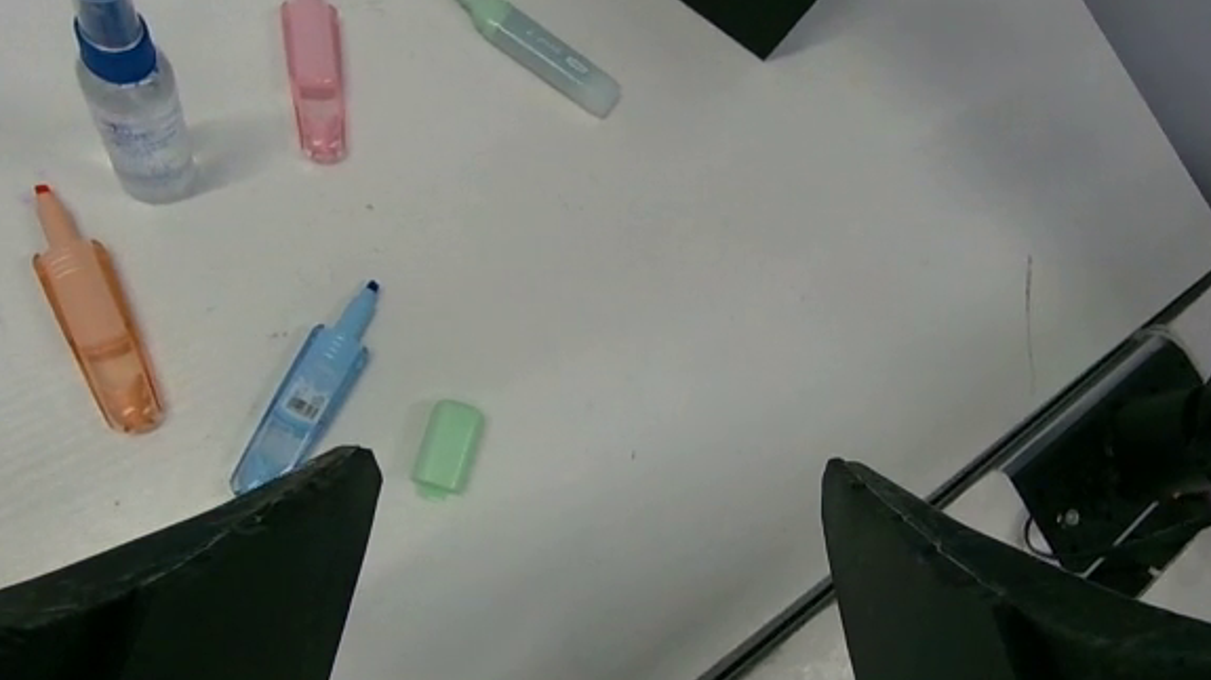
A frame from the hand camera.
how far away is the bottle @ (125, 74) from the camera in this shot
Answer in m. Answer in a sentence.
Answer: The bottle @ (125, 74) sits about 0.284m away.
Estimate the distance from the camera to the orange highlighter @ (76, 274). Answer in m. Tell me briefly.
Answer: 0.336m or so.
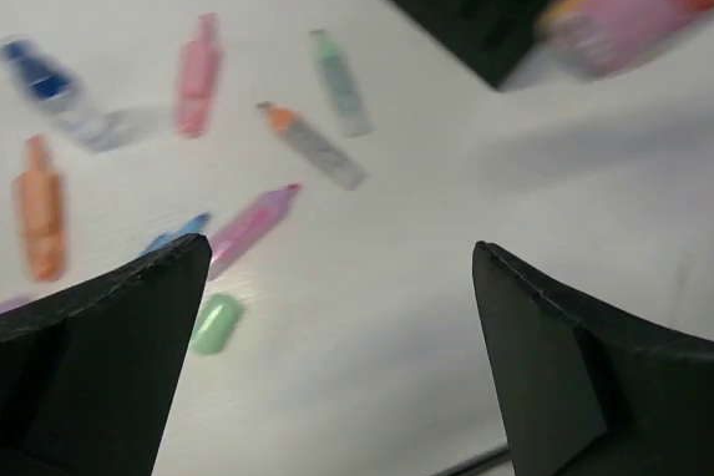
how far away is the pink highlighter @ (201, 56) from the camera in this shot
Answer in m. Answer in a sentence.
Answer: The pink highlighter @ (201, 56) sits about 0.416m away.
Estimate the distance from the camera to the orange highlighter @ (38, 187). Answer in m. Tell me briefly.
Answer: 0.362m or so.
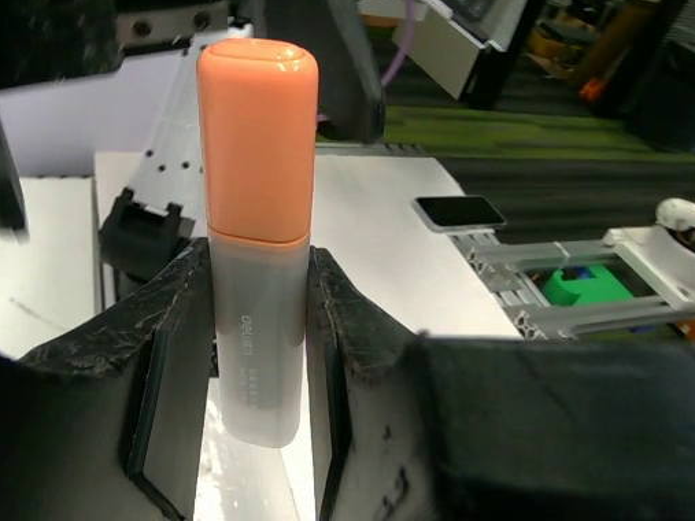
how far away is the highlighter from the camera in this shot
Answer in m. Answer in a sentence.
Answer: The highlighter sits about 0.100m away.
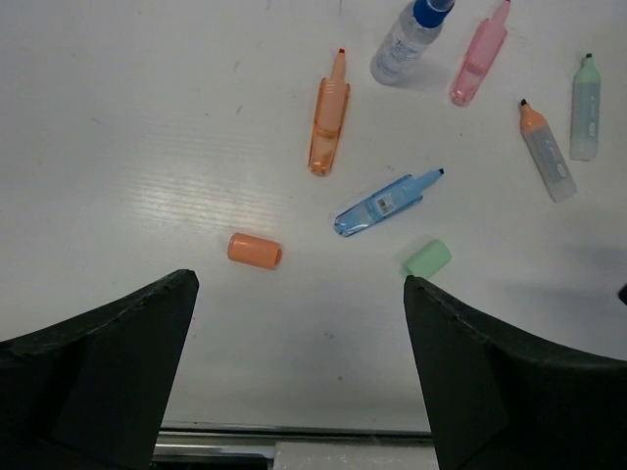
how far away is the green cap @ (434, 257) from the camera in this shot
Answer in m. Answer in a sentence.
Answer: The green cap @ (434, 257) sits about 0.341m away.
